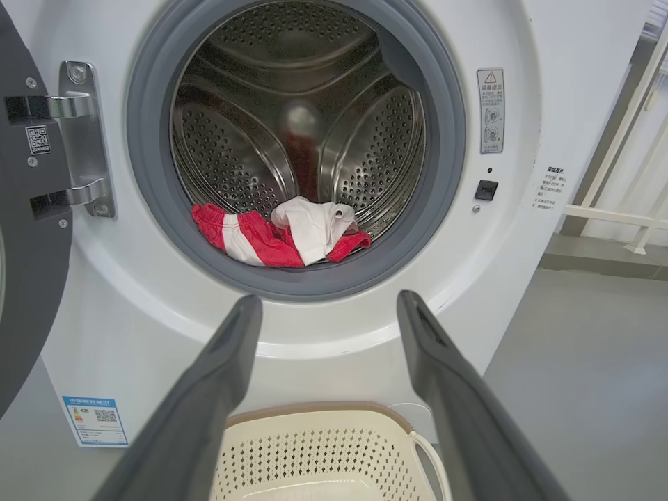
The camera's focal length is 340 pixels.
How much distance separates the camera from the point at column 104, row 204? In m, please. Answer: 0.322 m
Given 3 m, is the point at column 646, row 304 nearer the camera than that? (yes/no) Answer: yes
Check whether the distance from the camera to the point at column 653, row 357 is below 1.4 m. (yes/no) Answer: yes
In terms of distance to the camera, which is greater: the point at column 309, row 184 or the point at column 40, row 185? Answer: the point at column 309, row 184
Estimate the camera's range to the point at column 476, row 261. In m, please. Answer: 0.396 m
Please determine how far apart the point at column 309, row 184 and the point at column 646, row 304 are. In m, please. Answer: 1.291 m
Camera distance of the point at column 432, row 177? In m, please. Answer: 0.357 m
